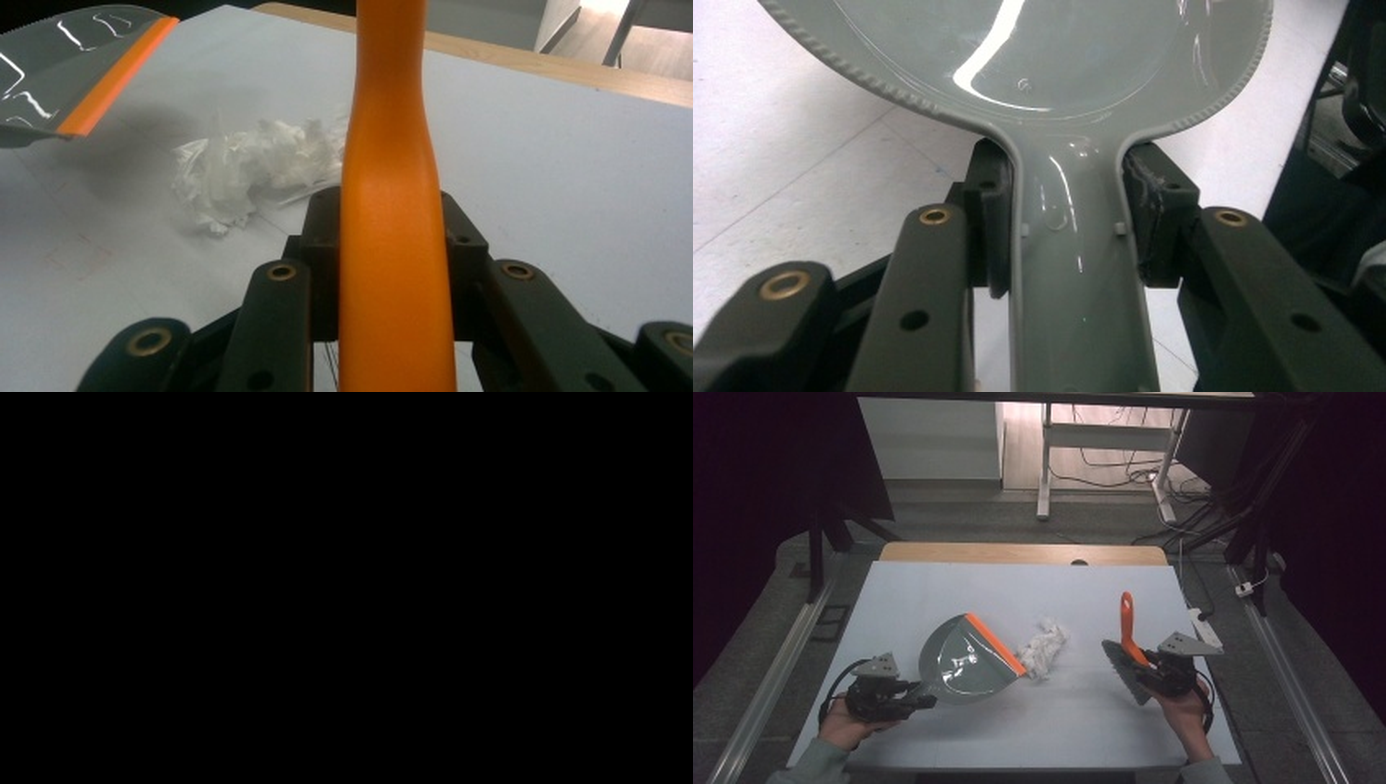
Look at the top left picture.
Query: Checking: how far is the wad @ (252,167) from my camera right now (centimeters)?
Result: Depth: 22.5 cm.
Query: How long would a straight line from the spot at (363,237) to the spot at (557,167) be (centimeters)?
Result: Close to 25.1 cm.
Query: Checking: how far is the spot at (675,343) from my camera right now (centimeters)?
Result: That's 5.6 cm.
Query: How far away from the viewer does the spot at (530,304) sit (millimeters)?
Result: I'd say 62 mm.
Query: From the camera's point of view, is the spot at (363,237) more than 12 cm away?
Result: no
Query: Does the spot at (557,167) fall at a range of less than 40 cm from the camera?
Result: yes
